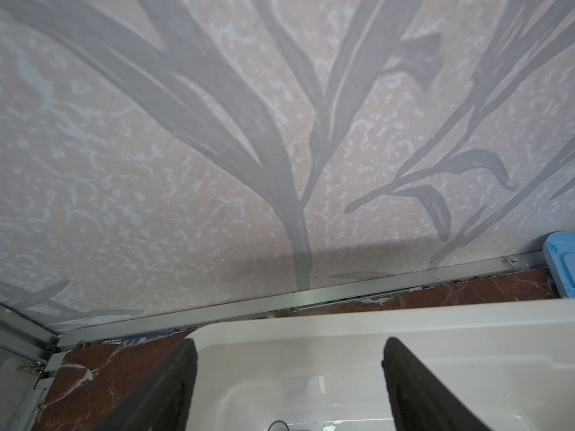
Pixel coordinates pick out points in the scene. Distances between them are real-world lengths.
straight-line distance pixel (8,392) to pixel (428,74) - 60 centimetres
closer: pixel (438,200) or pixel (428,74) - pixel (428,74)
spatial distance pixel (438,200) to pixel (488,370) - 17 centimetres
